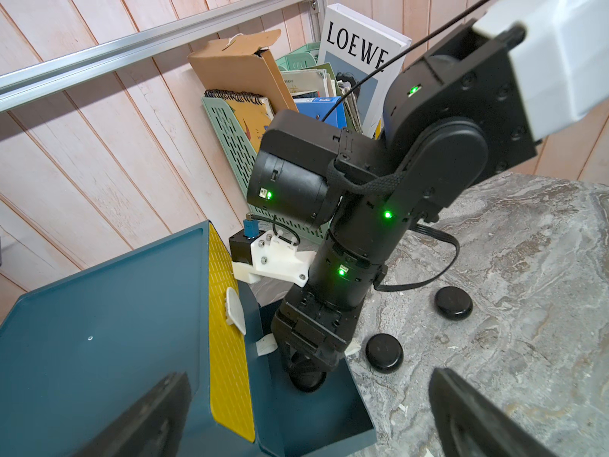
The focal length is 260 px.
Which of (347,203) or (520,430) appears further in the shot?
(347,203)

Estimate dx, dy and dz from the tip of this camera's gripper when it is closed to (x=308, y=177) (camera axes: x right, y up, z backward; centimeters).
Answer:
(0.1, 8.2, -6.6)

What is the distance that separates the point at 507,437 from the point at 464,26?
0.179 m

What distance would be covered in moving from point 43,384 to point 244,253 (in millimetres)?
166

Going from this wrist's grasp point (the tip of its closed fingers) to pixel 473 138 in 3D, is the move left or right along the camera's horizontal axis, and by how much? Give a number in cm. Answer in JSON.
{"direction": "right", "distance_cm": 7.5}

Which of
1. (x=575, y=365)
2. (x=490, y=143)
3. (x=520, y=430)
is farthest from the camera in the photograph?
(x=575, y=365)

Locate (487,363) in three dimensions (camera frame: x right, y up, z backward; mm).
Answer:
(226, -157, -308)

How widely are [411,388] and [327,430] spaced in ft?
0.368

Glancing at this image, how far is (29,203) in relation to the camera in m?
0.374

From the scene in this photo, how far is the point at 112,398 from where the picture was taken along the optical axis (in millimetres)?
160

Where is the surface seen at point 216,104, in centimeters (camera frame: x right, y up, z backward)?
(-15.7, 20.7, -46.5)

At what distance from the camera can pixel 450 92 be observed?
0.388 feet

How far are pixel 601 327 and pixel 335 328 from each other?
1.154 feet

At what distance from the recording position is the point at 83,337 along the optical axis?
204 mm

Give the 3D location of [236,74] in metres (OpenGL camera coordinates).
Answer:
(-0.097, 0.204, -0.370)

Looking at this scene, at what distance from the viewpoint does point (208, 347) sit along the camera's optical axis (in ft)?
0.545

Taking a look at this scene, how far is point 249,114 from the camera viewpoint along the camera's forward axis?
16.26 inches

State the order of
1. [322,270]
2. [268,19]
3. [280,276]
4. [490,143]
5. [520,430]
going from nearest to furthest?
[520,430] → [490,143] → [322,270] → [280,276] → [268,19]

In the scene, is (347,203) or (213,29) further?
(213,29)

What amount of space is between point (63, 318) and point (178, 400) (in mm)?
221

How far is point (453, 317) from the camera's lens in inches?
13.71

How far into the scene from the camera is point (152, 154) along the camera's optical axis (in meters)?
0.475

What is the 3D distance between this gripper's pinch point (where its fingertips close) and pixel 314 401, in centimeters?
26.9

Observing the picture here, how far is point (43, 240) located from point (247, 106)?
1.189 feet

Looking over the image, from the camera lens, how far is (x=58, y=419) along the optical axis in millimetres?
160

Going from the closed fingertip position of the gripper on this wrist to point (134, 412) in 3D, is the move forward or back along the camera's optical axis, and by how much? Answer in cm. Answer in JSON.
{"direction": "back", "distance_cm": 2.5}

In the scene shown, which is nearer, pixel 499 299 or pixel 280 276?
pixel 280 276
